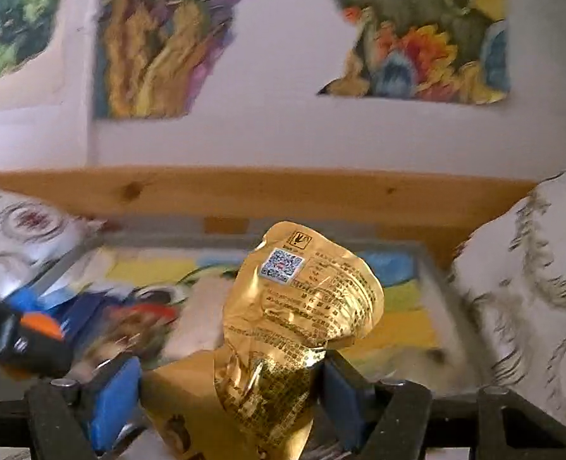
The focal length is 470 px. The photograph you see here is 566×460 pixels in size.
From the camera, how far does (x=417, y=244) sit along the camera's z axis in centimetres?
46.8

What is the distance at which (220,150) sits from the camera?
57.0cm

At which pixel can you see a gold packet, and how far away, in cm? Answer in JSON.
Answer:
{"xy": [289, 344], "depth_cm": 13.3}

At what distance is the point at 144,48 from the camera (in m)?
0.559

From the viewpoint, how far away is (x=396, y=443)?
0.233 feet

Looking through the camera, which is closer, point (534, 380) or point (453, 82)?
point (534, 380)

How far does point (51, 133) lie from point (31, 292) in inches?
11.86

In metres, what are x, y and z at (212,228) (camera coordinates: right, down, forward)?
(-0.077, -0.002, 0.515)

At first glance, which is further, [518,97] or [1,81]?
[1,81]

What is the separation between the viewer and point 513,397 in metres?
0.085

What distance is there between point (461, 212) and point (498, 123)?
145 mm

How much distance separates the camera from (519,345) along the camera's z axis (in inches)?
11.12

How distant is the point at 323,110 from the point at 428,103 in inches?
5.06

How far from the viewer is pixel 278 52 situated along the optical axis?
0.548 m

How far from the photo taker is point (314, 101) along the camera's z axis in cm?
55.1

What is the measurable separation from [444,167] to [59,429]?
542 millimetres

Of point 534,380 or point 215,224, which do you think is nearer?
point 534,380

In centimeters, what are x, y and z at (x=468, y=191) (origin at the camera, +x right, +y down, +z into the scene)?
(19.9, -4.2, 47.8)
